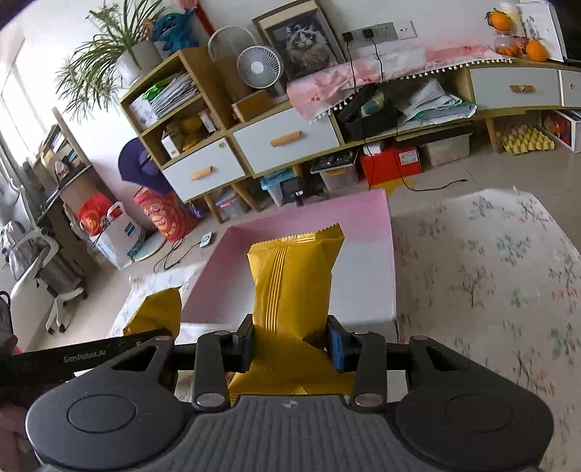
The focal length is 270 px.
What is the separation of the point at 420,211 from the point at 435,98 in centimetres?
72.5

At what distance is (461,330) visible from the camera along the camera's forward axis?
7.85 inches

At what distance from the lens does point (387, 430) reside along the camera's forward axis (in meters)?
0.04

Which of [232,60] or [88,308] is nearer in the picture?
[232,60]

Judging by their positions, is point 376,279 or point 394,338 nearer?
point 394,338

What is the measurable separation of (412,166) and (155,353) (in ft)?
3.41

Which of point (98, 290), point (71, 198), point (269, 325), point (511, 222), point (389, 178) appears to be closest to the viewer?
point (269, 325)

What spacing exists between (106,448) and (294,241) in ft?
0.39

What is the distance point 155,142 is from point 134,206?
679mm

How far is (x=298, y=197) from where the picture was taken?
97.7 centimetres

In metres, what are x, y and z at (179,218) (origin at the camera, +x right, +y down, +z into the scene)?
(-0.595, -0.200, 1.334)

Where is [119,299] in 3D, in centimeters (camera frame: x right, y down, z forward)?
(-96.2, 23.9, 127.3)

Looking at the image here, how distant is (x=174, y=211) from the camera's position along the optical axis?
4.293ft

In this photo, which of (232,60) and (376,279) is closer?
(376,279)

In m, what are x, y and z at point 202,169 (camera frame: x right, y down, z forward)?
(-0.369, -0.362, 1.034)

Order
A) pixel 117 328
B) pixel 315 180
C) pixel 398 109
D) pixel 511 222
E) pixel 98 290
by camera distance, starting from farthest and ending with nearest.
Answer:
pixel 98 290, pixel 315 180, pixel 398 109, pixel 117 328, pixel 511 222

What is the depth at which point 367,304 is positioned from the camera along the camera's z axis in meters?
0.27

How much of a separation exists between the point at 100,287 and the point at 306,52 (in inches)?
73.27

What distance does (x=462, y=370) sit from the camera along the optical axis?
0.06 metres

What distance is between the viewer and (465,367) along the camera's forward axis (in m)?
0.06

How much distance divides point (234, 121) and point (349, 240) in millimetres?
843

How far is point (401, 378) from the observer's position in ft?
0.64

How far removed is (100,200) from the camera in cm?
132.7
